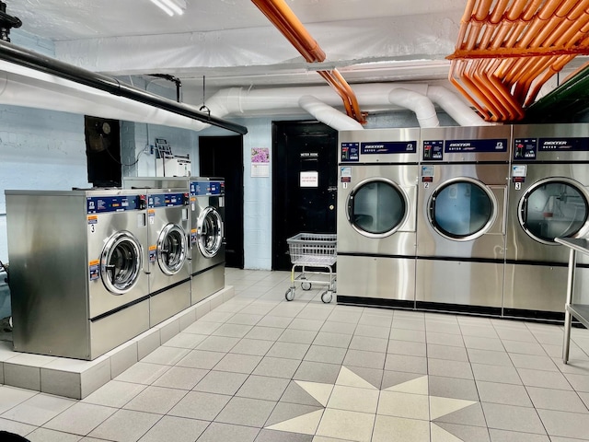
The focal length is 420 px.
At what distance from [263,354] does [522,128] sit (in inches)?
145

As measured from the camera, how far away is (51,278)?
10.9 ft

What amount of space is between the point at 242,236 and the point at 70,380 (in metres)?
4.61

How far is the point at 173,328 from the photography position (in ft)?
13.9

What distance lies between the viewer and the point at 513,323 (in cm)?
479

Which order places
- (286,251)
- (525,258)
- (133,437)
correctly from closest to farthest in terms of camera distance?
(133,437), (525,258), (286,251)

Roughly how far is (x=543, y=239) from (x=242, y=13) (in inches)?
157

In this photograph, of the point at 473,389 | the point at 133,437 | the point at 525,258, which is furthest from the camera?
the point at 525,258

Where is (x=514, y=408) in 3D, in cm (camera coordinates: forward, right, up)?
(295, 154, -131)

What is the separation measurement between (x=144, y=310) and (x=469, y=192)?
3830mm

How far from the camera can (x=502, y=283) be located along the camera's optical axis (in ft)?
16.0

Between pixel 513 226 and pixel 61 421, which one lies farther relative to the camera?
pixel 513 226

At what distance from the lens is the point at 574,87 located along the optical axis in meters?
3.91

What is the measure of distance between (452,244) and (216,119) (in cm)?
345

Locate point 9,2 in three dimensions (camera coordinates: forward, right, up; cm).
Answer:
(346, -234, 180)

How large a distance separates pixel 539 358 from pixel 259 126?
5287 millimetres

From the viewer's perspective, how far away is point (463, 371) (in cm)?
351

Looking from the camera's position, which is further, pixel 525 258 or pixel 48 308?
pixel 525 258

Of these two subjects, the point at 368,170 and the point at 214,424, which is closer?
the point at 214,424

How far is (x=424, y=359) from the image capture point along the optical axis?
3746mm

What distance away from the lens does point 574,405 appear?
9.80 ft

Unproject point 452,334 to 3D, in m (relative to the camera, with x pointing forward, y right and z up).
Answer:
(4.39, 1.65, -1.19)

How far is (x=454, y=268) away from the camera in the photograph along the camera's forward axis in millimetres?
4992
